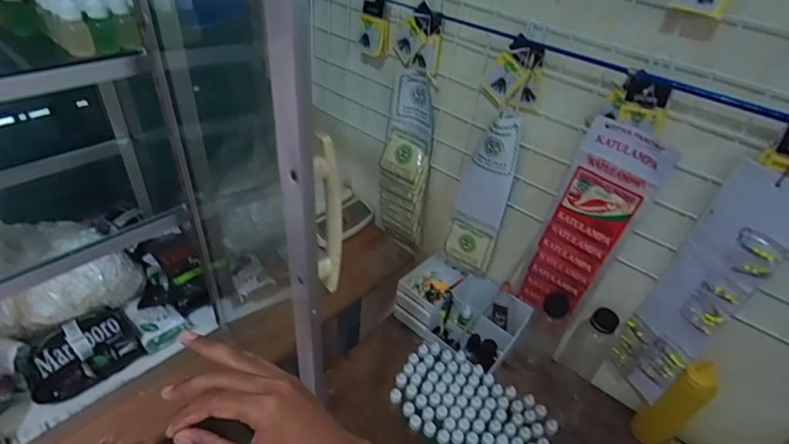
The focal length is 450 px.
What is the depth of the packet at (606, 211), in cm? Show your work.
Edge pixels: (638, 127), (537, 308)
True size ≈ 32.4 cm
Apparent size = √((638 − 537)² + (308 − 127)²) = 207 px
Depth = focal length × true size / apparent size = 450 × 32.4 / 207 = 70.4 cm
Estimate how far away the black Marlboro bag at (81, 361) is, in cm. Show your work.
Edge pixels: (26, 390), (136, 327)
True size ≈ 17.6 cm
Apparent size = √((136 − 26)² + (390 − 327)²) = 127 px
Depth = focal length × true size / apparent size = 450 × 17.6 / 127 = 62.4 cm
